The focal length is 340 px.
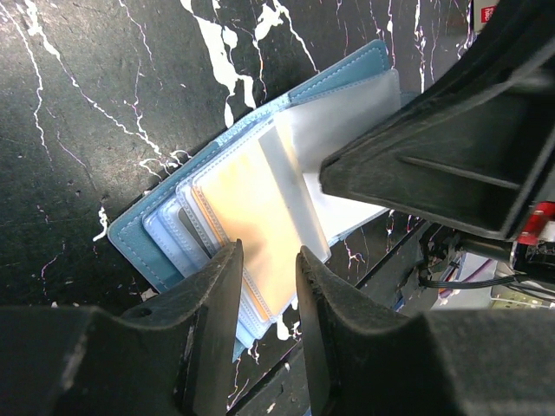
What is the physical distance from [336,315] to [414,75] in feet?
0.810

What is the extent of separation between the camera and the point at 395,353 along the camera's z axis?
0.040 m

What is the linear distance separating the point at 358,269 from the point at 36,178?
0.220 metres

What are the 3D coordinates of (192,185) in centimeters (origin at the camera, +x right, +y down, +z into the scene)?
(-3.0, -0.9, 13.0)

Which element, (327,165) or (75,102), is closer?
(75,102)

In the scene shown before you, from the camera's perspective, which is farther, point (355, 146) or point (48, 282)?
point (355, 146)

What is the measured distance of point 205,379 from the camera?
75 millimetres

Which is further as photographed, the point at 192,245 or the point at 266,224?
the point at 266,224

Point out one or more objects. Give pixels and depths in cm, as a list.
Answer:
- blue card holder (143, 238): 12.9 cm
- gold-tan card (251, 199): 15.2 cm

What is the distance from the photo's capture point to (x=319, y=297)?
8.8 centimetres

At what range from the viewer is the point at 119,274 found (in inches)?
5.13

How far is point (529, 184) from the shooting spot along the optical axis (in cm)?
13.0

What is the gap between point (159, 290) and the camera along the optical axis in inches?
5.49

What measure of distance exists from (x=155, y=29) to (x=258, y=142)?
0.058 metres

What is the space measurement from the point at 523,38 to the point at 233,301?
0.474 feet

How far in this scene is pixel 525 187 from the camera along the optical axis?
0.428ft

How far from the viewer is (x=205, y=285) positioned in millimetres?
96

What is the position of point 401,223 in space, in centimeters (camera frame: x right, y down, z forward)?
(11.5, 1.1, 30.0)
